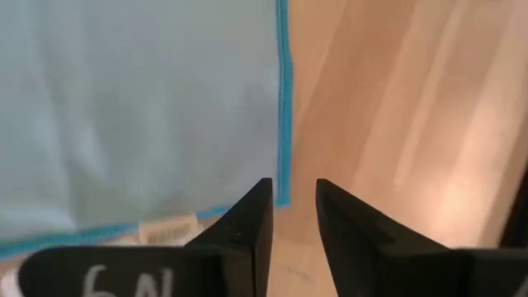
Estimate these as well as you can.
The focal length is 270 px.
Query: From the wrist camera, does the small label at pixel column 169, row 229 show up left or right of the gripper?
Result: left
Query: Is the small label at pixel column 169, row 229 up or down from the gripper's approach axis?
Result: down
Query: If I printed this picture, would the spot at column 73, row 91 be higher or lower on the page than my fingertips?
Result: higher
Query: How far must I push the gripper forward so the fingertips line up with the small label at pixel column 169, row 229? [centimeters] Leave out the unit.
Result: 0.8
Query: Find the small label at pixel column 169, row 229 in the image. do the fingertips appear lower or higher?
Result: higher
